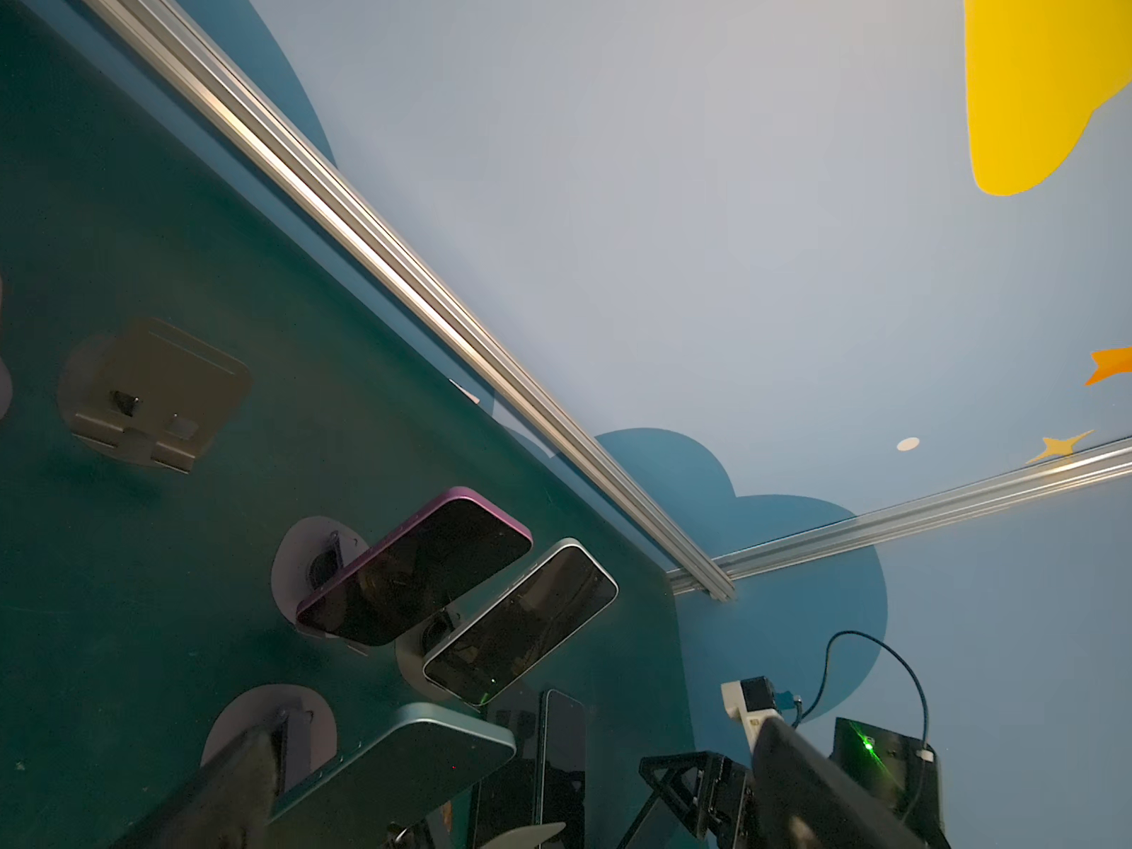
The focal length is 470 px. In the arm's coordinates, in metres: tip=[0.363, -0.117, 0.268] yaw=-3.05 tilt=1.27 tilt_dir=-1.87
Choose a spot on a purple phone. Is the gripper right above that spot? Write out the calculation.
Purple phone: pixel (460, 540)
Spot straight below the gripper: (98, 804)
Error right in the image ≈ 0.083 m
Error up in the image ≈ 0.112 m
Image right, in the arm's axes = (cos(yaw), sin(yaw)) = (cos(-3.05), sin(-3.05)) = (-0.996, -0.091)
Image up, in the arm's axes = (-sin(yaw), cos(yaw)) = (0.091, -0.996)
Move = error right × image right + error up × image up = 0.083 × (-0.996, -0.091) + 0.112 × (0.091, -0.996) = (-0.072, -0.119) m
New position = tip + move = (0.363, -0.117) + (-0.072, -0.119) = (0.291, -0.236) m
Length of the move = √((-0.072)² + (-0.119)²) = 0.139 m
Lined up (within 0.02 m)? 0.139 ≥ 0.02, so no
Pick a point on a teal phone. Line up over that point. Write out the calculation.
Teal phone: pixel (375, 791)
Spot straight below the gripper: (98, 804)
Error right in the image ≈ 0.065 m
Error up in the image ≈ 0.003 m
Image right, in the arm's axes = (cos(yaw), sin(yaw)) = (cos(-3.05), sin(-3.05)) = (-0.996, -0.091)
Image up, in the arm's axes = (-sin(yaw), cos(yaw)) = (0.091, -0.996)
Move = error right × image right + error up × image up = 0.065 × (-0.996, -0.091) + 0.003 × (0.091, -0.996) = (-0.064, -0.009) m
New position = tip + move = (0.363, -0.117) + (-0.064, -0.009) = (0.299, -0.126) m
Length of the move = √((-0.064)² + (-0.009)²) = 0.065 m
Already lined up (within 0.02 m)? 0.065 ≥ 0.02, so no
